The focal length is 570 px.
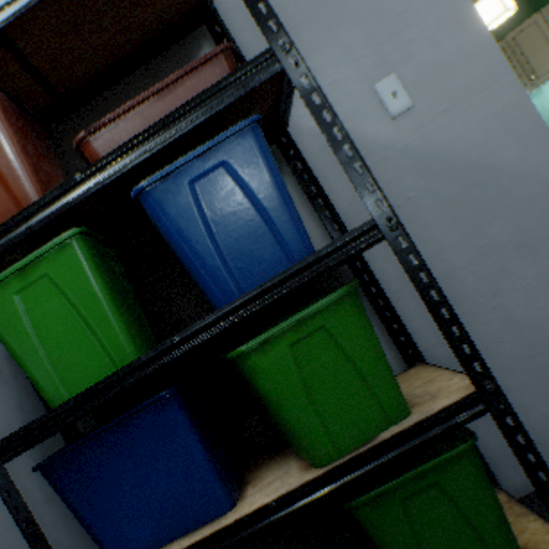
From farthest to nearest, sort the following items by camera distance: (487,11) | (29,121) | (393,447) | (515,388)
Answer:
(487,11) > (515,388) > (29,121) > (393,447)

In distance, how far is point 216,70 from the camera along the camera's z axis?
1.53 m

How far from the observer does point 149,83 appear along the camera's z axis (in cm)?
206

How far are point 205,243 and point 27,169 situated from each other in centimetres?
52

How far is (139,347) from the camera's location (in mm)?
1469

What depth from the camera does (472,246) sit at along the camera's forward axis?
81.0 inches

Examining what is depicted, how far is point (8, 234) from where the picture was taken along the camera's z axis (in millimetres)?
1392

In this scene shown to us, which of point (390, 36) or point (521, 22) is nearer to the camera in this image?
point (390, 36)

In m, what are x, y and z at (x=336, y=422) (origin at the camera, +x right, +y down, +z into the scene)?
(0.15, 0.37, 1.43)

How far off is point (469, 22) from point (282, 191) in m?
1.06

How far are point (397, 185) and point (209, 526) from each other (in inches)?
50.1

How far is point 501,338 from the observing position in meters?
2.04

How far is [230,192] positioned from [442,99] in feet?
3.21

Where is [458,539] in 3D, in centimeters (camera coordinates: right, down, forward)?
(45, 66, 143)

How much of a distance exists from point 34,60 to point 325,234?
1.07 m

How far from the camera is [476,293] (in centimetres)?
205

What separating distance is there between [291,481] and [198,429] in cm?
27

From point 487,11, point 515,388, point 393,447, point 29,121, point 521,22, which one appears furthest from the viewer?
point 521,22

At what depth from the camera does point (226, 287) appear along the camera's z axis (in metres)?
1.44

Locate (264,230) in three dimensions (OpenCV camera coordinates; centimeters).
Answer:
(-3, -10, 146)

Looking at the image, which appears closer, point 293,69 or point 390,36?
point 293,69

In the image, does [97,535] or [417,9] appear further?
[417,9]

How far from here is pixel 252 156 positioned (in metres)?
1.46
